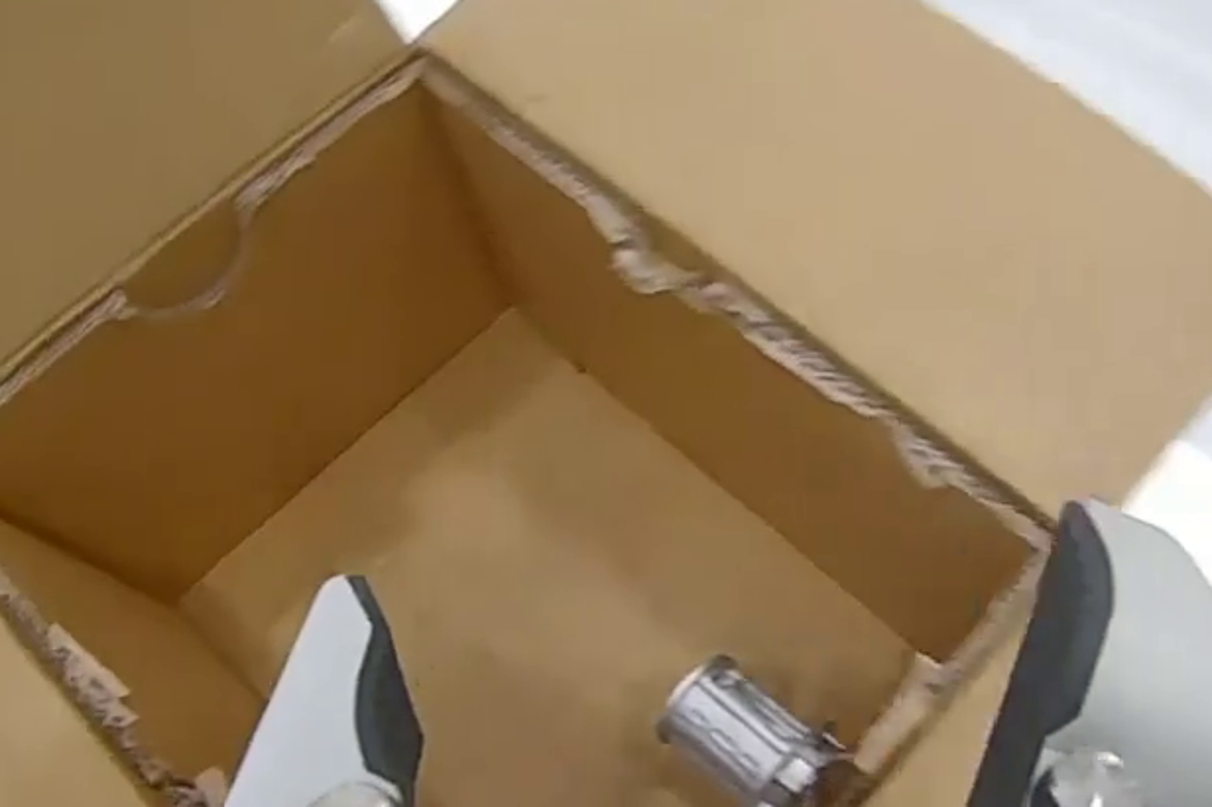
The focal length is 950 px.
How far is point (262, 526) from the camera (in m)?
0.449
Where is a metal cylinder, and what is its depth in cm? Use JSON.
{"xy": [719, 715], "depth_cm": 37.3}
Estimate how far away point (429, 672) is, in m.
0.427
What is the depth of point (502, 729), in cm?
41.7
